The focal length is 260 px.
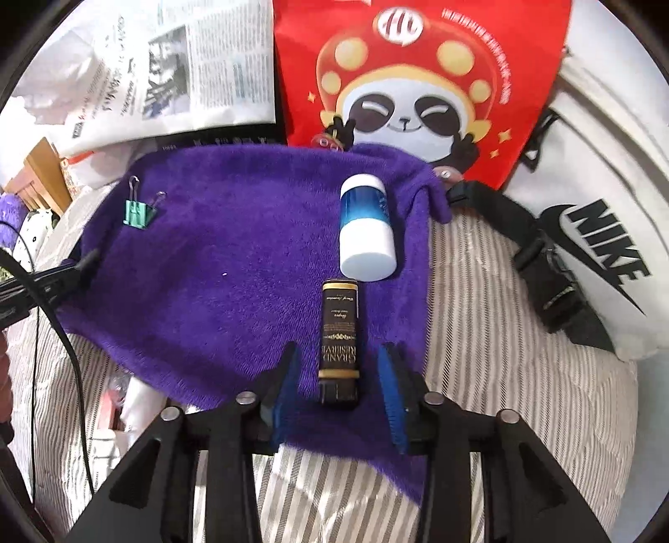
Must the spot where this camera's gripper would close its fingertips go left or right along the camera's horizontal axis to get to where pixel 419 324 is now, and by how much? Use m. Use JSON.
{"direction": "right", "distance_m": 0.041}

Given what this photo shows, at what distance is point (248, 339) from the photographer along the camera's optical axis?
0.155 metres

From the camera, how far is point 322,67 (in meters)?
0.154

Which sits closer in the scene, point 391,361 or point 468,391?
point 391,361

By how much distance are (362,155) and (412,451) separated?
0.209m

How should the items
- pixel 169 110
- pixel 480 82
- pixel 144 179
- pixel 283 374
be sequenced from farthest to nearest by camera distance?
pixel 144 179 > pixel 169 110 > pixel 480 82 > pixel 283 374

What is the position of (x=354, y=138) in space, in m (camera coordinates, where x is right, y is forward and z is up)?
(0.013, 0.204, 0.129)

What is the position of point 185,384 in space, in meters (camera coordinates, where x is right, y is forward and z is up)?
(-0.080, 0.108, -0.053)

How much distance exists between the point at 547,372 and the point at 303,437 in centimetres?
18.4

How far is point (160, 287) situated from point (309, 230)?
0.132 meters

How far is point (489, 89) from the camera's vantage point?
0.429 ft

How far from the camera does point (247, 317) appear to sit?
0.163m

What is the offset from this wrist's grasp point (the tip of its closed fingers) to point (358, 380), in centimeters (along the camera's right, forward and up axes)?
(0.9, 0.9, -1.8)

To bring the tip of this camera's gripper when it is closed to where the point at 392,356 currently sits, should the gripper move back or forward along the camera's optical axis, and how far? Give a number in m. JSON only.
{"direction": "back", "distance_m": 0.025}

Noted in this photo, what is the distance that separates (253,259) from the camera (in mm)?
184

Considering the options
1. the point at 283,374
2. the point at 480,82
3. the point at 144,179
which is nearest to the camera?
the point at 283,374

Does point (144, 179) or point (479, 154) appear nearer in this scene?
point (479, 154)

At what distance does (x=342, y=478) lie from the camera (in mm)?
117

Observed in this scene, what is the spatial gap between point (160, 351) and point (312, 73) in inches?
9.70

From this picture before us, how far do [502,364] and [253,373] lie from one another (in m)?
0.169

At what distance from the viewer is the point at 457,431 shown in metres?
0.060

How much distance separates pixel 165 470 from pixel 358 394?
0.354 ft

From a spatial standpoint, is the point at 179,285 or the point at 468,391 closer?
the point at 468,391

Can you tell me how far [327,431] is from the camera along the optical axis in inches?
4.70

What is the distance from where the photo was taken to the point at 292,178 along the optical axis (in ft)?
0.714

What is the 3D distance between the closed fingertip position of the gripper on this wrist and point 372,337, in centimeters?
3.5

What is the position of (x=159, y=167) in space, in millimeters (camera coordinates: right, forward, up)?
(-212, 225, 136)
